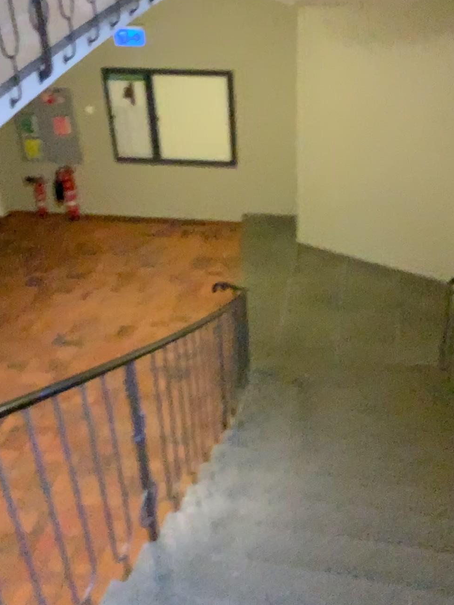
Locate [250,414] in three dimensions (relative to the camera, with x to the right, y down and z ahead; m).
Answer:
(0.15, 0.73, 4.81)

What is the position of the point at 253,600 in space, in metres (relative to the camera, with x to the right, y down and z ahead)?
(0.09, 1.01, 2.52)

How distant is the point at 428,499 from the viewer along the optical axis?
358cm

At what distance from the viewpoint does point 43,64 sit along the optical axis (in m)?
3.38

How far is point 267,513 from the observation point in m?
3.28

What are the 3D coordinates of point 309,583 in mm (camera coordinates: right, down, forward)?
(299, 1012, 2681)

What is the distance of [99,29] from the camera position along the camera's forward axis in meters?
3.98

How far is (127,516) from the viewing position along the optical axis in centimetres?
264

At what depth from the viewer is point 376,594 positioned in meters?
2.65

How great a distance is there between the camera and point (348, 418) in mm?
4855

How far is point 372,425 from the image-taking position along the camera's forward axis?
4728 mm

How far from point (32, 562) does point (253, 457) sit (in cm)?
211

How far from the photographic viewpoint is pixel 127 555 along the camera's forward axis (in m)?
2.68
